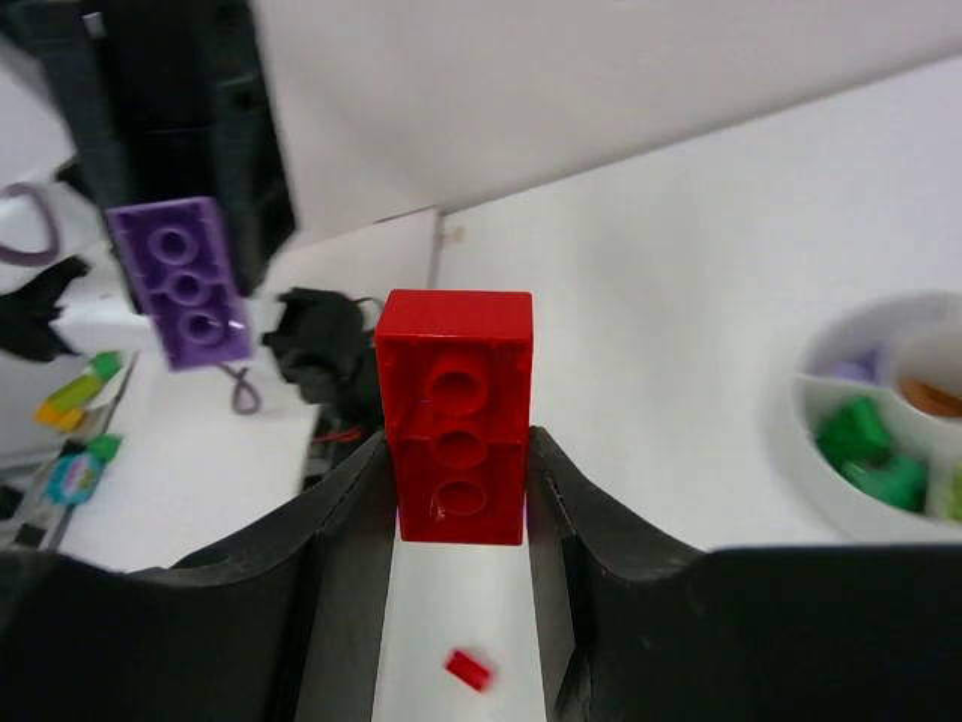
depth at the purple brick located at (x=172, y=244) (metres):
0.211
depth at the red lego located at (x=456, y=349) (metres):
0.123
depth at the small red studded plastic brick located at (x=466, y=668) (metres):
0.419
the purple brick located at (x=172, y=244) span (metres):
0.063
